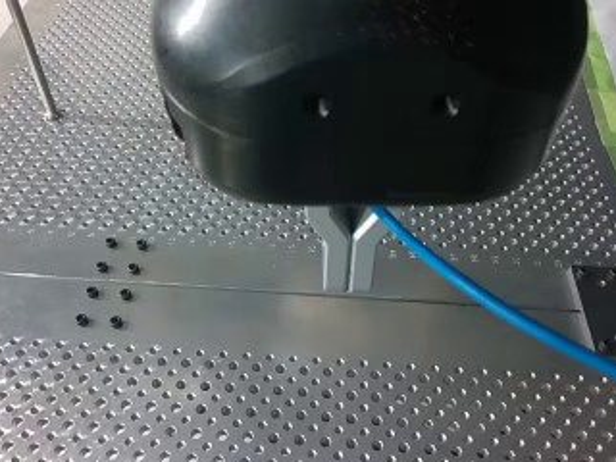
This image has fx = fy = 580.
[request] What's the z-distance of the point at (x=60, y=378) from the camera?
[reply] The depth of the point at (x=60, y=378) is 48.1 centimetres.
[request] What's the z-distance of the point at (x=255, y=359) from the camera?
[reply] The depth of the point at (x=255, y=359) is 49.4 centimetres.
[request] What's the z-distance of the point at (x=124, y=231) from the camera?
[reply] The depth of the point at (x=124, y=231) is 58.6 centimetres.
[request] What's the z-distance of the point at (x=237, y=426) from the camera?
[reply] The depth of the point at (x=237, y=426) is 45.8 centimetres.
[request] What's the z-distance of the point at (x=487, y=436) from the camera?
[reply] The depth of the point at (x=487, y=436) is 45.3 centimetres.
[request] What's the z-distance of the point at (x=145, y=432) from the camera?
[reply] The depth of the point at (x=145, y=432) is 45.4 centimetres.
